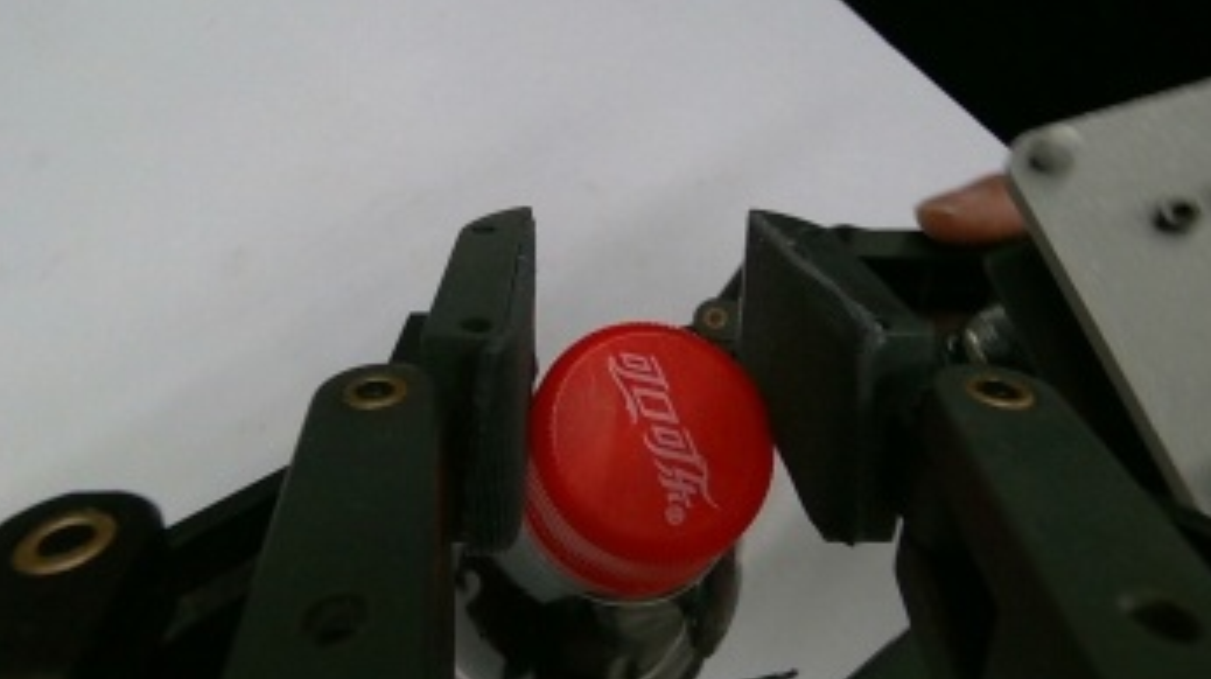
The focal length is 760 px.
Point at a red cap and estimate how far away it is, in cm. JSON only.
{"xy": [652, 446], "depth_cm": 9.2}
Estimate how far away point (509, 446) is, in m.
0.085
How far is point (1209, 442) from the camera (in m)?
0.102
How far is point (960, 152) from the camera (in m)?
0.442
